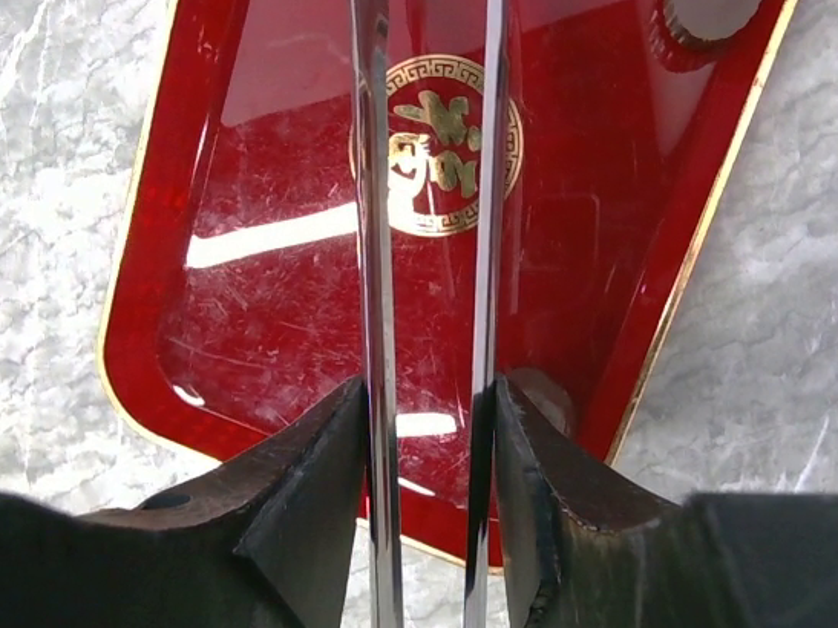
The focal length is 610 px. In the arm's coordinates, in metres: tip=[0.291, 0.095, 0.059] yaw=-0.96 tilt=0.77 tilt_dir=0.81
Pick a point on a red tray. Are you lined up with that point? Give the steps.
Red tray: at (232, 325)
Going straight down, the gripper lands at: (464, 355)
Offset right in the picture ~ -0.082 m
Offset up in the picture ~ 0.009 m
Picture right, in the arm's axes = (cos(yaw), sin(yaw)) = (cos(-0.96), sin(-0.96)) = (0.574, -0.819)
Picture up, in the arm's axes = (-sin(yaw), cos(yaw)) = (0.819, 0.574)
Move = offset right * picture right + offset up * picture up = -0.082 * (0.574, -0.819) + 0.009 * (0.819, 0.574) = (-0.040, 0.072) m
Goal = tip + move = (0.291, 0.095) + (-0.040, 0.072) = (0.251, 0.167) m
Distance to move = sqrt((-0.040)**2 + 0.072**2) = 0.082 m
Lined up (within 0.02 m)? 0.082 >= 0.02, so no
